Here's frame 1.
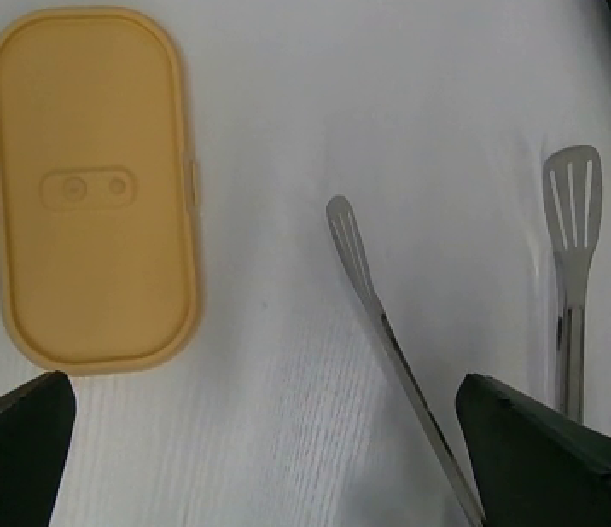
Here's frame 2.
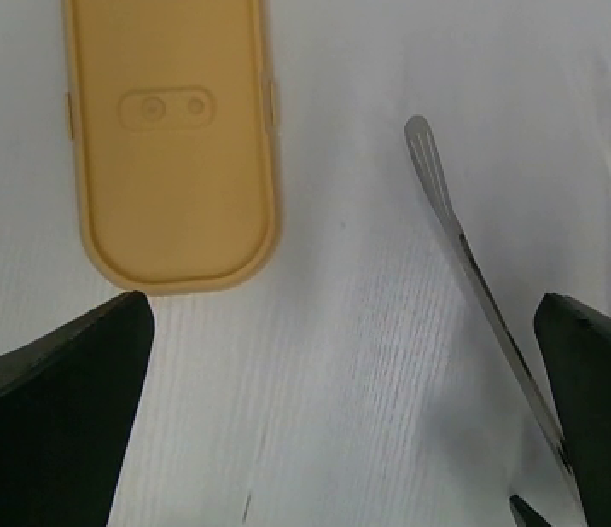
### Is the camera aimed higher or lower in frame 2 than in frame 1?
Lower.

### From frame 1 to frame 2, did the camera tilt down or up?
Down.

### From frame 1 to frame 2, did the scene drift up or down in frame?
Up.

